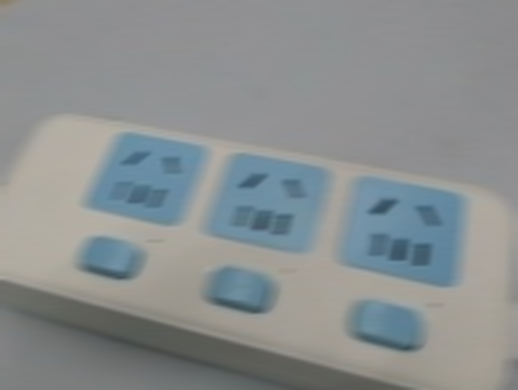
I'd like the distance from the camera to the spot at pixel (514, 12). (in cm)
Approximately 28.1 cm.
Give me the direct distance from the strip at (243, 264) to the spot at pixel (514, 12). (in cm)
Approximately 19.5 cm.
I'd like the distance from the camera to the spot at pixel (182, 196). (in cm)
Approximately 18.6 cm.
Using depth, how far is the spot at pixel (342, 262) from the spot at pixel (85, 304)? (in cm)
Approximately 7.8 cm.
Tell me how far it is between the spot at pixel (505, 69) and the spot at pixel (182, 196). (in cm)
Approximately 15.9 cm.
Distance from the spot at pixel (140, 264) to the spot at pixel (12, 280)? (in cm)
Approximately 4.1 cm.
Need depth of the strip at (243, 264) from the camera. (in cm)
Approximately 17.1 cm.
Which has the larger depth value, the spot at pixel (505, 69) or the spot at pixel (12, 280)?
The spot at pixel (505, 69).
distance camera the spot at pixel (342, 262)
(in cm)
Approximately 17.2 cm.
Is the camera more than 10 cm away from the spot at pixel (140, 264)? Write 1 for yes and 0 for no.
1
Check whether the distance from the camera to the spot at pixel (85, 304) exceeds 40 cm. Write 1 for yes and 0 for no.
0
